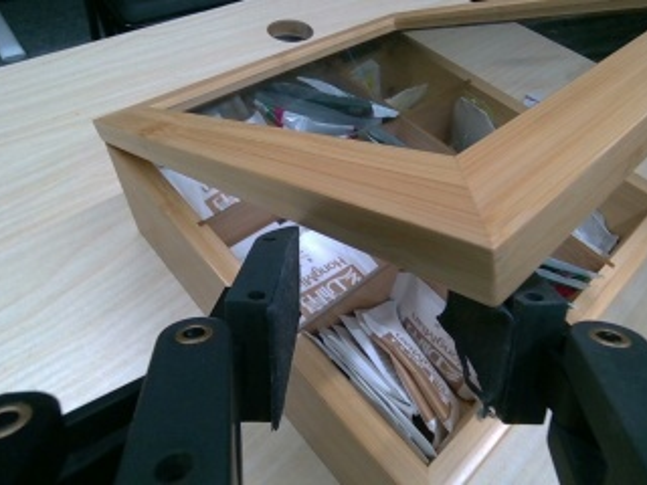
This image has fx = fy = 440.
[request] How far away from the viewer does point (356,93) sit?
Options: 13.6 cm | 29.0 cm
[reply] 29.0 cm
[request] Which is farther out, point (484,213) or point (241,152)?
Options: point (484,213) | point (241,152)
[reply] point (241,152)
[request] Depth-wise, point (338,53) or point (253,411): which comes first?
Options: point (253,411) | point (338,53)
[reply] point (253,411)
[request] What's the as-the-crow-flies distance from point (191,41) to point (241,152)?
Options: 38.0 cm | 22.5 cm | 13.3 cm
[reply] 38.0 cm
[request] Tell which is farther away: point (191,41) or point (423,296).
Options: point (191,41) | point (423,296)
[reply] point (191,41)
